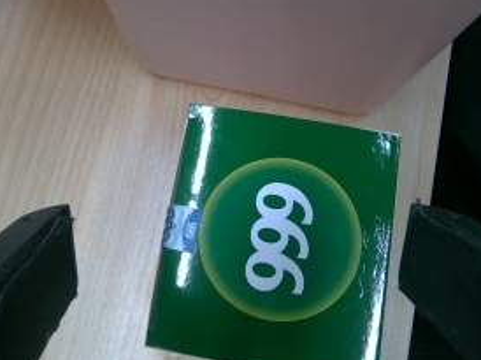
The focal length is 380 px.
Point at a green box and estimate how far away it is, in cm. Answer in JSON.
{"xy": [271, 281], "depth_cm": 12.6}
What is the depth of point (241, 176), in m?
0.133
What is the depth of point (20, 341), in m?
0.070
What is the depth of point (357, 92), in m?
0.188
